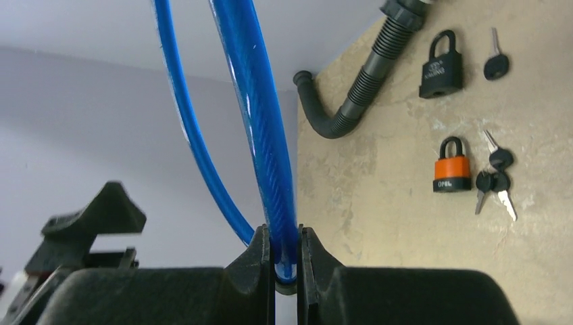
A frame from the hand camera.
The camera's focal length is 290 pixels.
Input: Tell me the width of the black padlock at <442, 72> in the real world. Tell me briefly.
Output: Somewhere near 4.6 cm.
Input: What depth would a depth sensor at the camera report for the black padlock at <442, 72>? Tell me briefly.
Output: Roughly 37.9 cm from the viewpoint.
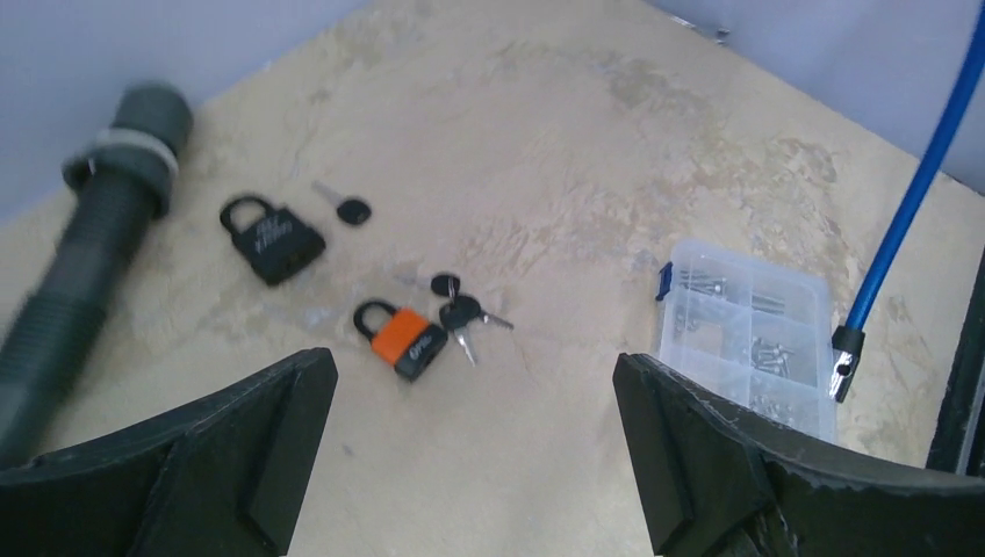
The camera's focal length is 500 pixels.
Input: Tell me the width of the padlock at <278, 243> in the real world. Tell me briefly.
Output: Somewhere near 5.1 cm.
Input: What depth would a depth sensor at the camera report for the padlock at <278, 243>? Tell me briefly.
Output: Roughly 38.9 cm from the viewpoint.
